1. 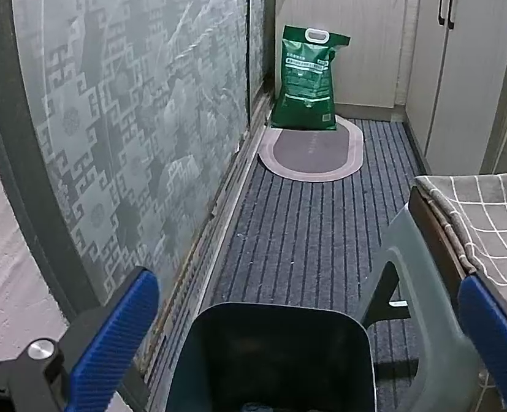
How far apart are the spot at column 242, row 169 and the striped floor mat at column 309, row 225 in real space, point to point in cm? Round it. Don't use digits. twenty-seven centimetres
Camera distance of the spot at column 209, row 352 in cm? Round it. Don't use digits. fifty centimetres
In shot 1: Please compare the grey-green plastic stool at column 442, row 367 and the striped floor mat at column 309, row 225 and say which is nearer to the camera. the grey-green plastic stool
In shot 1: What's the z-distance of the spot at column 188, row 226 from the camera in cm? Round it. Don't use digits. seventy-five centimetres
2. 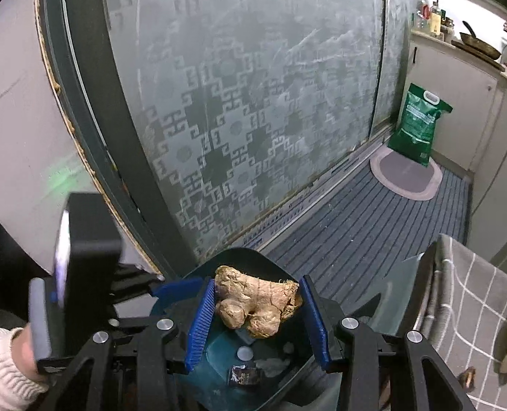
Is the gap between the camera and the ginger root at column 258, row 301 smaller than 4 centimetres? no
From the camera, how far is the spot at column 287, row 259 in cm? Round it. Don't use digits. sixty-seven centimetres
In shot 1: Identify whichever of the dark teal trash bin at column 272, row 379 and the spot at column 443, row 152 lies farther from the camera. the spot at column 443, row 152
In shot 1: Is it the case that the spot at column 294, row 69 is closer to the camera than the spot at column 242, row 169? no
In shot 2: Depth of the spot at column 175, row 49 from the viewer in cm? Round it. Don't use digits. twenty-four centimetres
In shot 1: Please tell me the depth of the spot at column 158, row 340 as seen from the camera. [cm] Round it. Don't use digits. sixty-one centimetres
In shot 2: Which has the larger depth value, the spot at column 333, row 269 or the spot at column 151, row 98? the spot at column 333, row 269
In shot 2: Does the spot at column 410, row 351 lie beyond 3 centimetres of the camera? yes
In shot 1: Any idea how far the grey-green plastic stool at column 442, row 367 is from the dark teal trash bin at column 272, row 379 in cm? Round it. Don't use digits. thirty-six centimetres
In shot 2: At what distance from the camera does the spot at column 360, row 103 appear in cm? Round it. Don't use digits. seventy centimetres
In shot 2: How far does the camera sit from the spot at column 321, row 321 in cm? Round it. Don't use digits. eight centimetres
